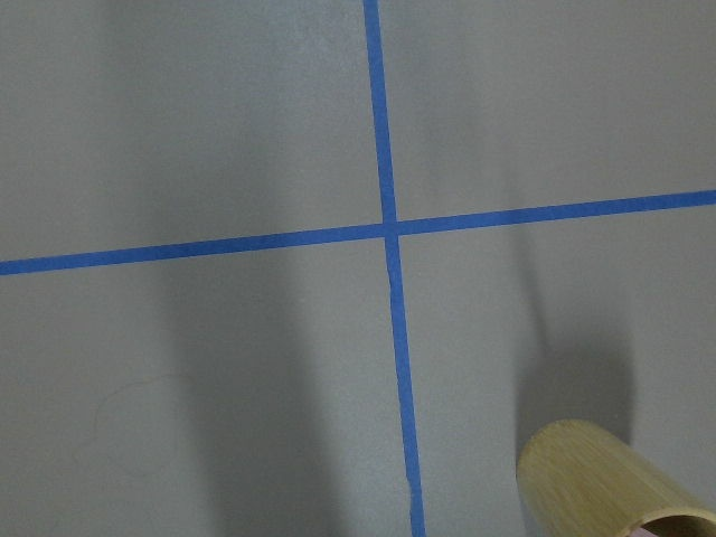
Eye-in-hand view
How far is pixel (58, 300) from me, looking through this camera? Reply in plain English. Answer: The camera is 14.7 inches from pixel (58, 300).
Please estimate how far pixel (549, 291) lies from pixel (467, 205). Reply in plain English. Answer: Around 3.3 inches, point to point.
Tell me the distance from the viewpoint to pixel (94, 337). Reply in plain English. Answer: I'd say 14.8 inches.
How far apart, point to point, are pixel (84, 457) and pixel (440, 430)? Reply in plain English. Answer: roughly 10.3 inches
